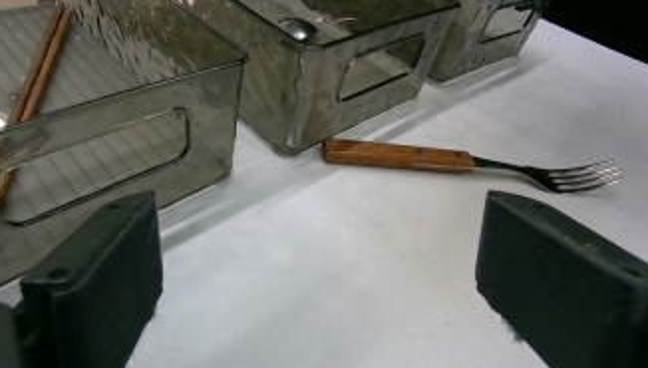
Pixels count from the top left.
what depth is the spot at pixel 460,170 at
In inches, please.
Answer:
11.4 in
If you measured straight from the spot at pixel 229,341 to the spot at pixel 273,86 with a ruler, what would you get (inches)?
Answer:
5.5 in
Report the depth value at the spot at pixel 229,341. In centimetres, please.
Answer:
17.7 cm
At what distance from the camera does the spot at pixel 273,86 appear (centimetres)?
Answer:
24.5 cm
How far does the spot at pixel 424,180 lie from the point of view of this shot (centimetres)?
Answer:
28.3 cm
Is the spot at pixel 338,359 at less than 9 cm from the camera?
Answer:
no
